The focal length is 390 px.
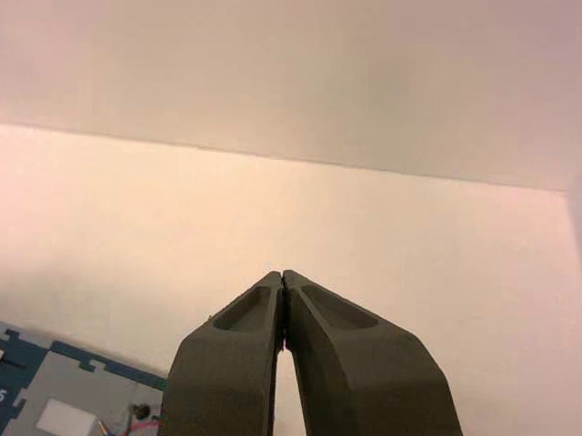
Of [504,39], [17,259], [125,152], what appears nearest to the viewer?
[504,39]

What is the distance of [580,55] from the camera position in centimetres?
41.3

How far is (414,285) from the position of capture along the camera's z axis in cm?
49.4

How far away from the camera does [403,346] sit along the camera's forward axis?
81 mm

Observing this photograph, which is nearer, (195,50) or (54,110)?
(195,50)

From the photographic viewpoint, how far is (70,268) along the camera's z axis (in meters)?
0.498

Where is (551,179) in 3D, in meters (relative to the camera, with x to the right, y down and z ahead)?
(0.351, -0.053, 0.548)

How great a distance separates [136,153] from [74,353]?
34.5 cm

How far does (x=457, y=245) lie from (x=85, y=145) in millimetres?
587

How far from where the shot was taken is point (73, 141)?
619mm

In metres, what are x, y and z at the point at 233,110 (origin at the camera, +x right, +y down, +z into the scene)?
(-0.081, -0.150, 0.530)

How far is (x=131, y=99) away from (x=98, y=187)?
0.143 metres

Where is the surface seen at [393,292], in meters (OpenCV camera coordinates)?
(0.125, 0.091, 0.489)

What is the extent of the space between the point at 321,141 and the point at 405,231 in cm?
16.9

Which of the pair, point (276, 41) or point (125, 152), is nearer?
point (276, 41)

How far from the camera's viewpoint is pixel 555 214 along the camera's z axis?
548 millimetres

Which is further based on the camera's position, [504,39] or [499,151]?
[499,151]

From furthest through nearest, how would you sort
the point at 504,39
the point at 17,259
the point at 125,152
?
the point at 125,152 > the point at 17,259 > the point at 504,39

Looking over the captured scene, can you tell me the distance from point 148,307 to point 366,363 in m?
0.450

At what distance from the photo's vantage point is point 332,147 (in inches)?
22.02

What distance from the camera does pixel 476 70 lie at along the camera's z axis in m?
0.438

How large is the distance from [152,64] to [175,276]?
0.917 ft

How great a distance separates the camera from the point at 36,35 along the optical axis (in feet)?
1.566
